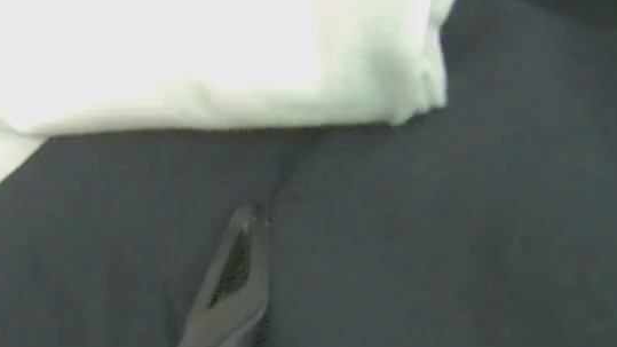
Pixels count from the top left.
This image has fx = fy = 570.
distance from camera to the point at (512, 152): 10.1cm
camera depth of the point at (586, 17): 12.1cm
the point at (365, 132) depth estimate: 10.9cm
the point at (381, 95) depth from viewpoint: 10.0cm
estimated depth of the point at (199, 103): 10.6cm
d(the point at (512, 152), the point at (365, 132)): 2.6cm
